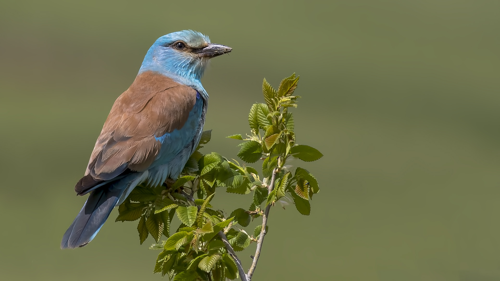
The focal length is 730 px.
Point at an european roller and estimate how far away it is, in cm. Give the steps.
Pixel: (146, 130)
Edges: (73, 247), (205, 36)
Size in the image = √((205 − 73)² + (247 − 36)²) = 249 px
Actual size ≈ 28.6 cm
Distance = focal length × actual size / size in the image = 730 × 28.6 / 249 = 83.8 cm
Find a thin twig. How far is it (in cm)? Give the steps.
Pixel: (263, 228)
Edges: (250, 280), (276, 168)
Size in the image = √((276 − 250)² + (280 − 168)²) = 115 px
Actual size ≈ 10.9 cm
Distance = focal length × actual size / size in the image = 730 × 10.9 / 115 = 69.2 cm
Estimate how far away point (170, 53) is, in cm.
98.1
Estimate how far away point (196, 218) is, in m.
0.687
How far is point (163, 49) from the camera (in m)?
0.987
